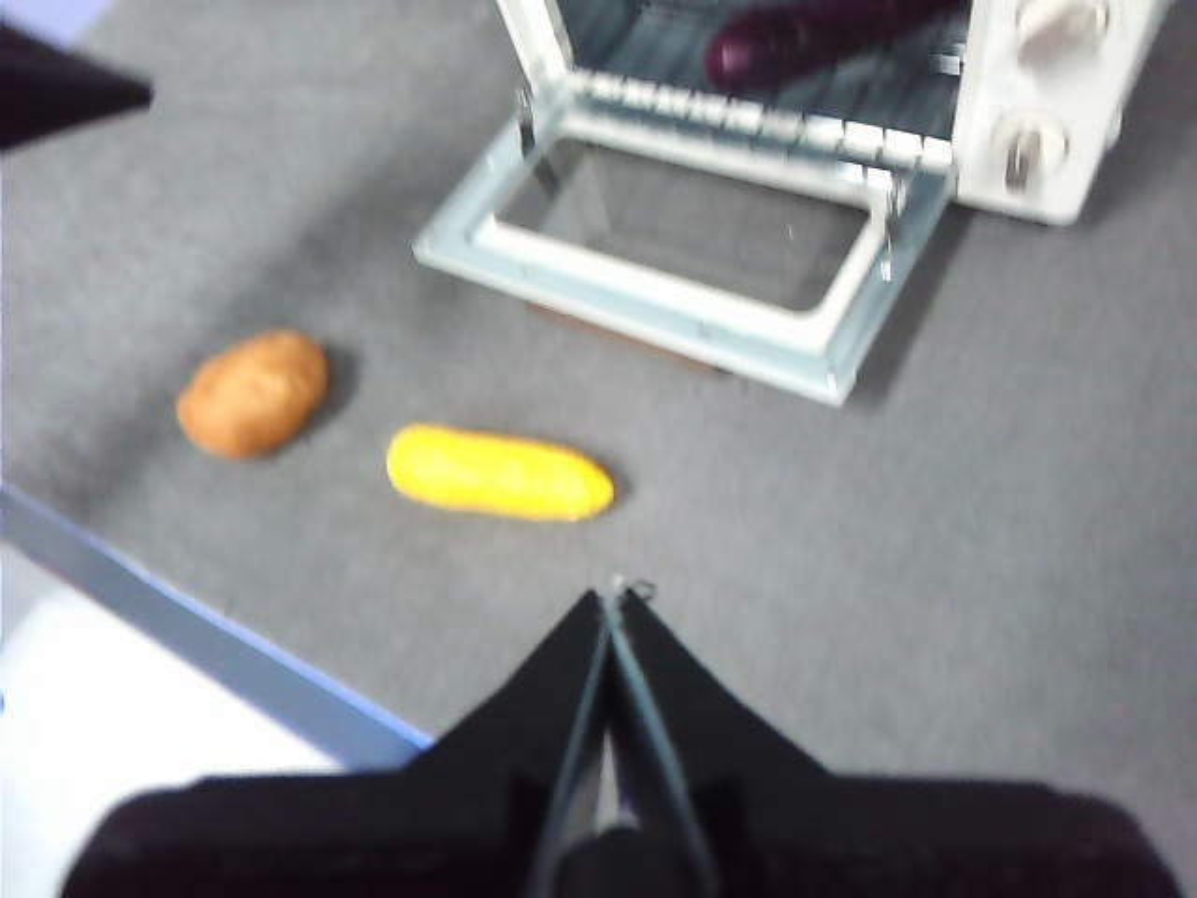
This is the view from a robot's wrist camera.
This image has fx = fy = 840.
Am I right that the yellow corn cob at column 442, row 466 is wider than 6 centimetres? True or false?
false
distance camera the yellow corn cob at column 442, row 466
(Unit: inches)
about 18.4 inches
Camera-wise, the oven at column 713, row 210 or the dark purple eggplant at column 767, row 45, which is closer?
the dark purple eggplant
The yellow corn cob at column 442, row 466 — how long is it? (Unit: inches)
about 5.1 inches
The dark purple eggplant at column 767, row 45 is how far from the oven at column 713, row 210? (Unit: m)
about 0.127 metres
